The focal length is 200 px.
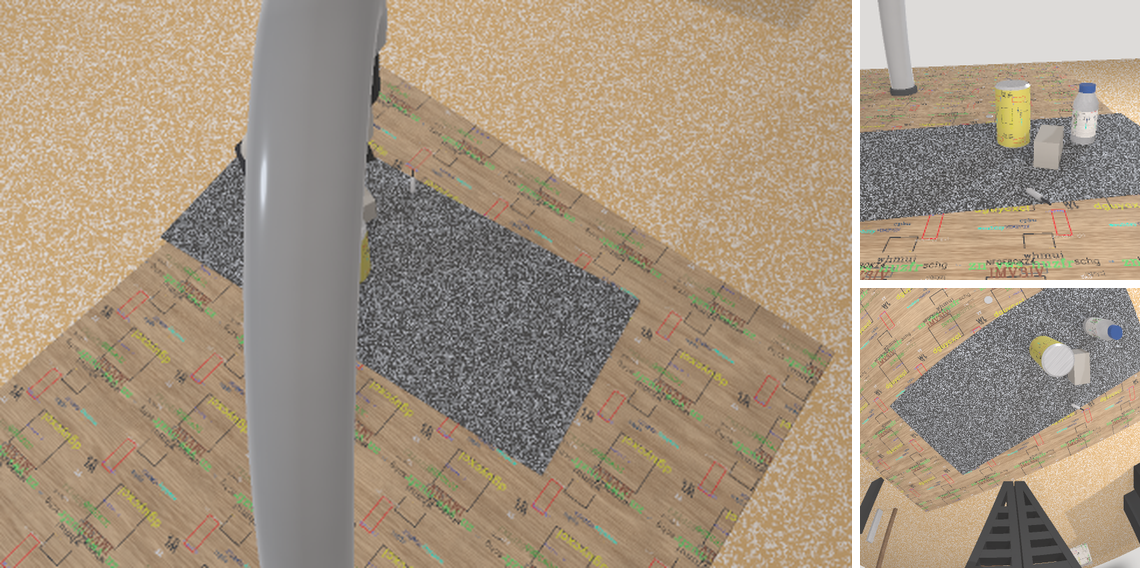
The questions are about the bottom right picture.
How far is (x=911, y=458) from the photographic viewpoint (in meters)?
0.608

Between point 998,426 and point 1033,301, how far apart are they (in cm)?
33.5

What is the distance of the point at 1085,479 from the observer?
64.68 inches

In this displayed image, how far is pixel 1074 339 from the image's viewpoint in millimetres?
443

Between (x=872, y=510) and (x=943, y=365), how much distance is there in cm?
206.2

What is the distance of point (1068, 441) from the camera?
609mm

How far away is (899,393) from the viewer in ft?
1.610

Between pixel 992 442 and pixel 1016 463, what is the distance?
0.382 feet

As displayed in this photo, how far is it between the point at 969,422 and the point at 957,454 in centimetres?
12.3

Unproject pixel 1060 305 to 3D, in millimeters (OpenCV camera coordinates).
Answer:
(140, -282, 399)

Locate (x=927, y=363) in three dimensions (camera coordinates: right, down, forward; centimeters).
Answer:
(-17.3, -15.7, 45.7)

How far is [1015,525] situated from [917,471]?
0.642 meters

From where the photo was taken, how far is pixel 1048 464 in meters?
0.656

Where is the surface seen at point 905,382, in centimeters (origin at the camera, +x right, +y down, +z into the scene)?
(-23.9, -11.8, 47.7)

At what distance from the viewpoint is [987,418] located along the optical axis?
0.549 metres

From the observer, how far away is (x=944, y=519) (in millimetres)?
1838

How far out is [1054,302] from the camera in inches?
15.59
